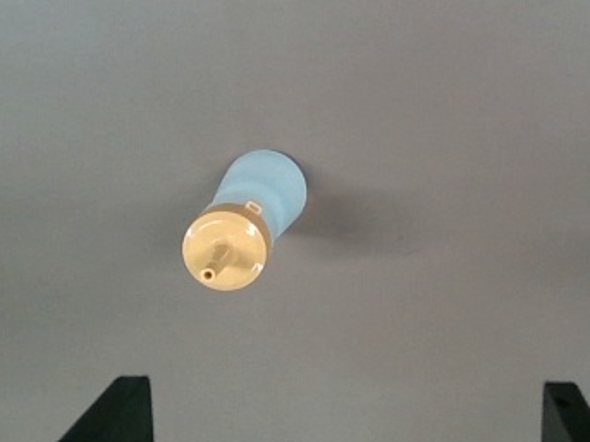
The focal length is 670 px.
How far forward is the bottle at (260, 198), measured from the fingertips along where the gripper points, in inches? The bottle at (260, 198): 11.7 inches.
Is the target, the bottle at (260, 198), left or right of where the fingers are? Confirmed: left.
